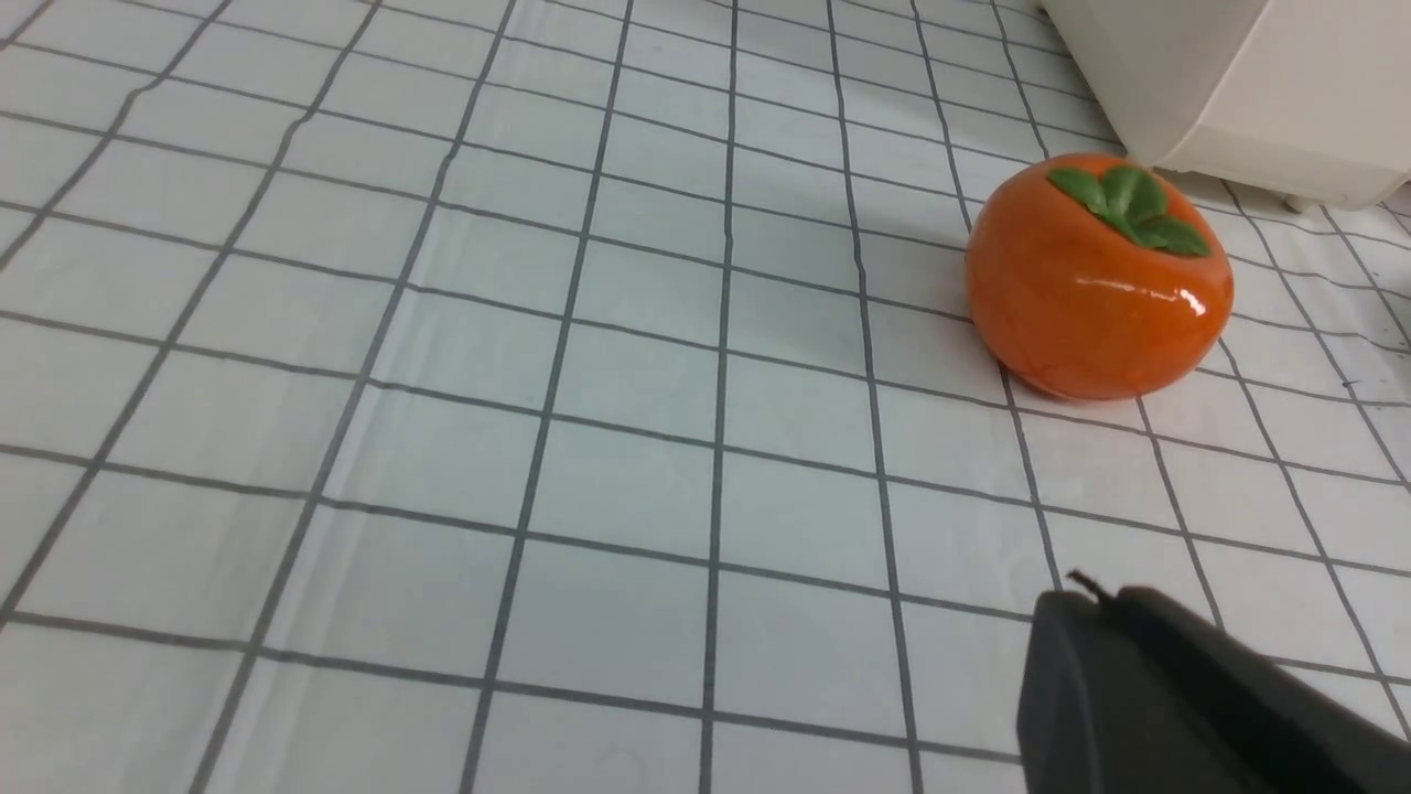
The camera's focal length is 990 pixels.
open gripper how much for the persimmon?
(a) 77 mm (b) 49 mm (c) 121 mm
(a)
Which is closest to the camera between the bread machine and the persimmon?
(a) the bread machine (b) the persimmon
(b)
